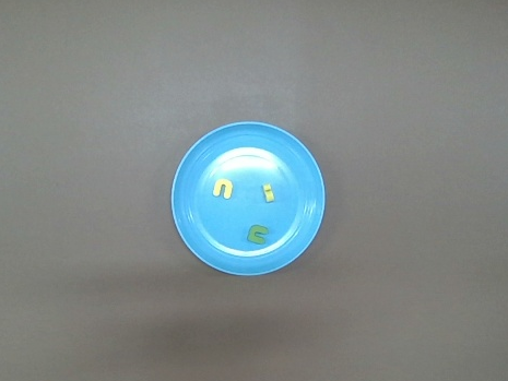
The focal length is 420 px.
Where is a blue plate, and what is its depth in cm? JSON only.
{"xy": [248, 190], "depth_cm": 56.2}
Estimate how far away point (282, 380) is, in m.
0.608
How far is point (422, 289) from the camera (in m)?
0.597
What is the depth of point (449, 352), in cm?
61.2
